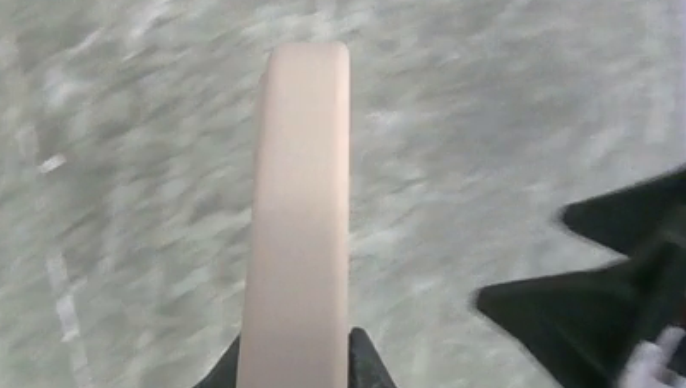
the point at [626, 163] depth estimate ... 26.0 inches
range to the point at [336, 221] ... 3.6 inches
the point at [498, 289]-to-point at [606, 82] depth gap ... 11.9 inches
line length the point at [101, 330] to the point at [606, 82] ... 18.4 inches
